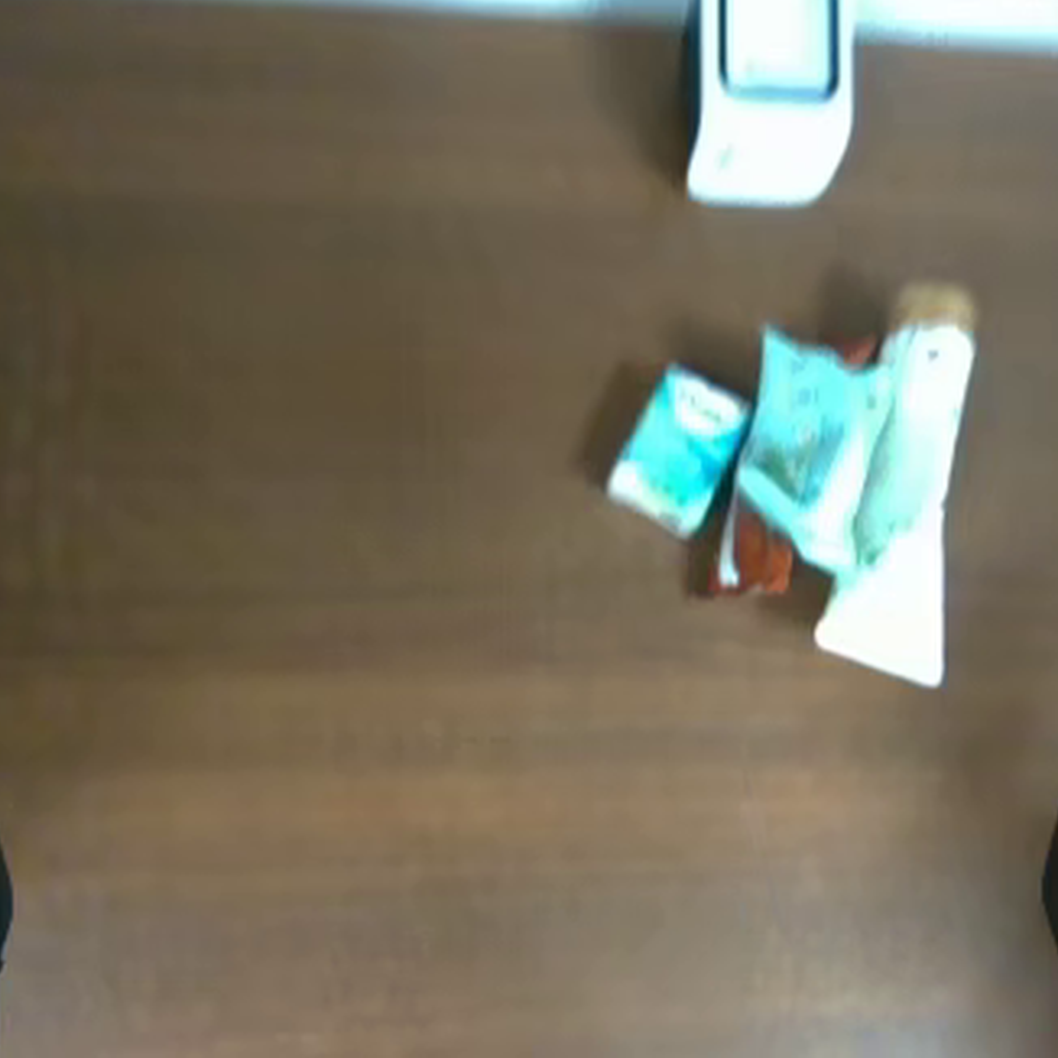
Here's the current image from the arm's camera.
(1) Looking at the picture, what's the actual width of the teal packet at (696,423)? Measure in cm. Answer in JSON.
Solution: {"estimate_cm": 5.1}
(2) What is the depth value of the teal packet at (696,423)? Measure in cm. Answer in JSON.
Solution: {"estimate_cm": 56.5}
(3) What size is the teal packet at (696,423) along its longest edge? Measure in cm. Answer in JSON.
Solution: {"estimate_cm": 7.9}
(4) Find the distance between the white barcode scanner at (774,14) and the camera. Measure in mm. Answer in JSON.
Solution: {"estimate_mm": 602}
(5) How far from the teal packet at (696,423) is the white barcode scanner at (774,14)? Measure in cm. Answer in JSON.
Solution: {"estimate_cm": 24.5}
